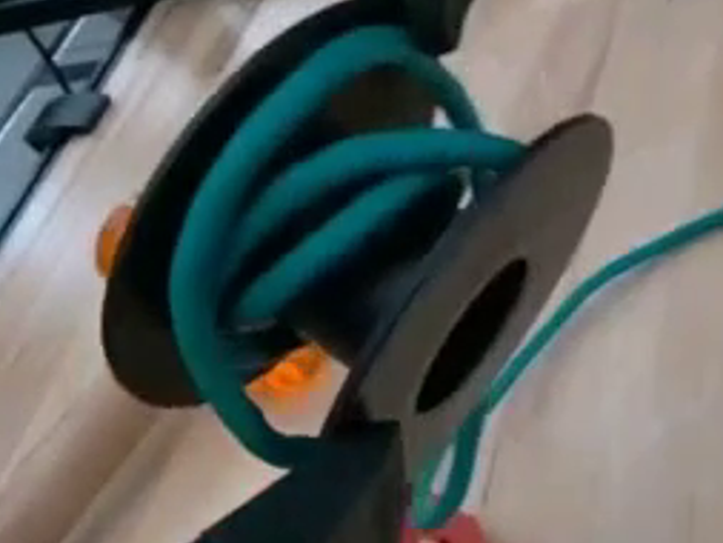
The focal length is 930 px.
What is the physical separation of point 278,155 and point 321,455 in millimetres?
38

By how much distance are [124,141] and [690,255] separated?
326mm

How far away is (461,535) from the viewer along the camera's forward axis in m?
0.253

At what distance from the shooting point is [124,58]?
0.569 m

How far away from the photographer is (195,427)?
1.153 feet

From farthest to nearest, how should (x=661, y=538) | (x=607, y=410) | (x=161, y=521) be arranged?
(x=161, y=521), (x=607, y=410), (x=661, y=538)

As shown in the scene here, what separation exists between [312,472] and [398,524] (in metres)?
0.016

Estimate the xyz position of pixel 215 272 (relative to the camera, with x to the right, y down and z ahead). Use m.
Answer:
(-0.016, 0.000, 0.110)

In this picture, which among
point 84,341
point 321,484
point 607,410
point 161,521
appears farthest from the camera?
point 84,341

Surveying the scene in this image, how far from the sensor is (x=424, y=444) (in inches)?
4.75

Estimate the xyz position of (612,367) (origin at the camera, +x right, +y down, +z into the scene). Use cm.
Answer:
(7.6, 2.9, 27.3)

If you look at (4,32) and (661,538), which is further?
(4,32)

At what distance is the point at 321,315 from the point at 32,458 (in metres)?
0.252

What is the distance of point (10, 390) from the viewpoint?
1.401 feet

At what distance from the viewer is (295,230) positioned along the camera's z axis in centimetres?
11.2

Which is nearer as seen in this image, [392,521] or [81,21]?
[392,521]

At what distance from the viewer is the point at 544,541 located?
25.2 cm

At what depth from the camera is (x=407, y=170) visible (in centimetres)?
11.3

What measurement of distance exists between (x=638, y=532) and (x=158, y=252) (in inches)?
6.84

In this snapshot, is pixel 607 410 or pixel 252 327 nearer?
pixel 252 327

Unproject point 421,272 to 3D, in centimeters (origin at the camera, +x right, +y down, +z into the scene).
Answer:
(0.7, 0.0, 10.1)

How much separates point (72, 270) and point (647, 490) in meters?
0.309

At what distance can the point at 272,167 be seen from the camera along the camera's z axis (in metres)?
0.112
